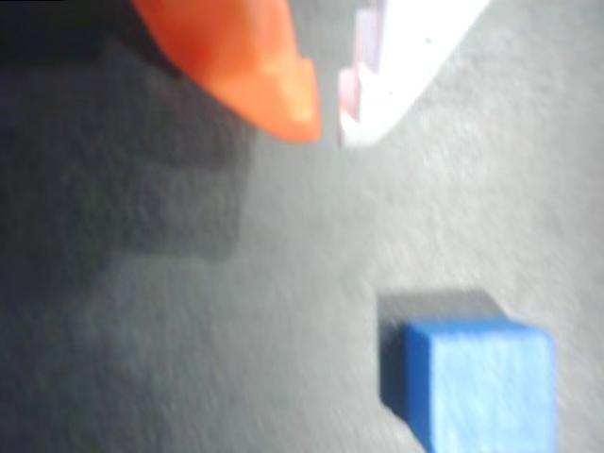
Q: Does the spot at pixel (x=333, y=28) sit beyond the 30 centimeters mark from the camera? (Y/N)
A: N
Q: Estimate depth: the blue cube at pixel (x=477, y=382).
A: 12.8 centimeters
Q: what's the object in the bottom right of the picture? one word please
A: cube
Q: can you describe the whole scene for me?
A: a gripper with one orange finger and one white finger comes in from the top, with its tips close together and nothing held between them. below it is a plain grey surface with a blue block sitting near the lower right corner. the picture is a bit blurry and the left side is darker with shadow.
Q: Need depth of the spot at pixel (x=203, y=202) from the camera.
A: 14.4 centimeters
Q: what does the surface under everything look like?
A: it's a plain, dark grey surface with some shadows on it.
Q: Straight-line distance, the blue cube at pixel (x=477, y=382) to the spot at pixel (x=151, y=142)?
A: 9.0 centimeters
